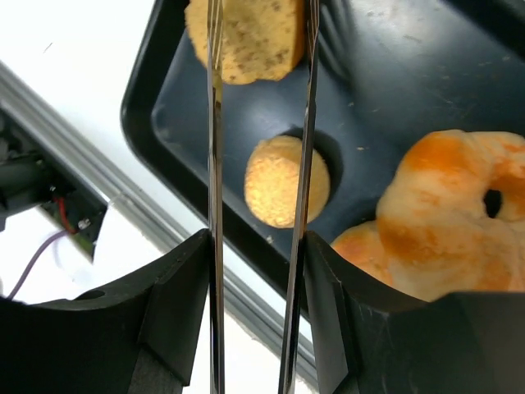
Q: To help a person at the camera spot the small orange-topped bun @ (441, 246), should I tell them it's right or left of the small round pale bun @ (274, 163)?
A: Right
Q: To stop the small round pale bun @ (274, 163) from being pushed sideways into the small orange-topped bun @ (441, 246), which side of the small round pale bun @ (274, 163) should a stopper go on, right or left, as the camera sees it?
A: Right
